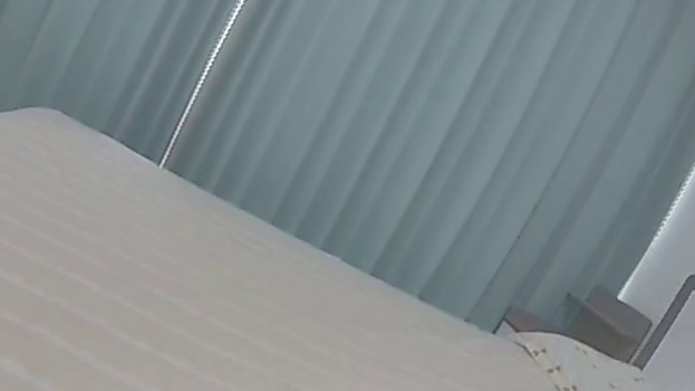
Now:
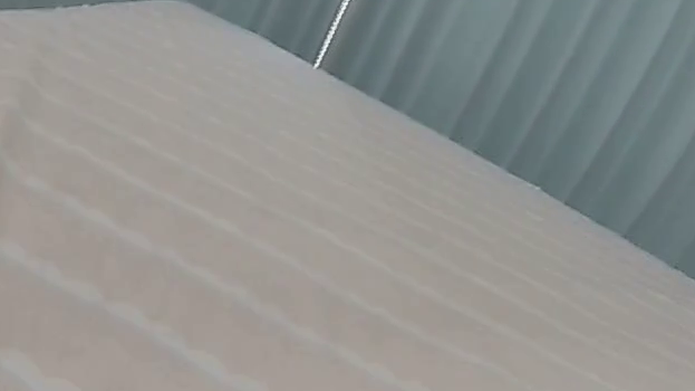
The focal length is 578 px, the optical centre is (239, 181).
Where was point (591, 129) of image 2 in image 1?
[390, 208]
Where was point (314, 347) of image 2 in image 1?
[148, 353]
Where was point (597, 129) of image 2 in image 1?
[395, 208]
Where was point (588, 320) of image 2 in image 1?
[354, 348]
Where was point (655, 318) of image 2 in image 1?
[420, 349]
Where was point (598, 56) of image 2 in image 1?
[393, 150]
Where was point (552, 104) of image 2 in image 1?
[357, 189]
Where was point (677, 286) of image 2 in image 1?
[454, 328]
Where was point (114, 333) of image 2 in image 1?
[35, 341]
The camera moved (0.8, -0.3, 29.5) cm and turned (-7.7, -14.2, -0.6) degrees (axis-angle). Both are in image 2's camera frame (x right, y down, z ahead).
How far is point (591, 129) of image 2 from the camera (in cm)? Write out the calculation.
Same point in image 1: (390, 208)
Lens distortion: too large to triangulate
Estimated depth ≈ 136.2 cm
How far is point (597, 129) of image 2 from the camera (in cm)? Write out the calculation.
Same point in image 1: (395, 208)
Lens distortion: too large to triangulate
Estimated depth ≈ 135.8 cm
